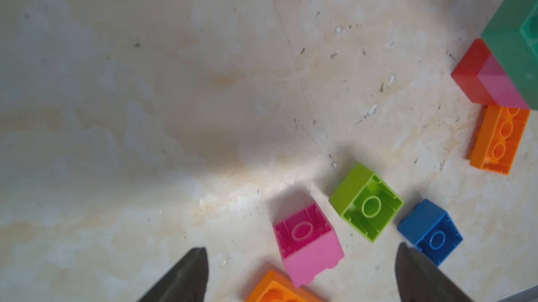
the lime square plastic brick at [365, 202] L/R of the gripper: Right
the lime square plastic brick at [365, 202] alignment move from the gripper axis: Right: 4.3 centimetres, then down: 2.4 centimetres
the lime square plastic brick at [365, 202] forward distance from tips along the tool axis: 5.1 centimetres
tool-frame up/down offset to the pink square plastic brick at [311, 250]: Down: 2.9 centimetres
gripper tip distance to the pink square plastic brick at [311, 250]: 3.8 centimetres
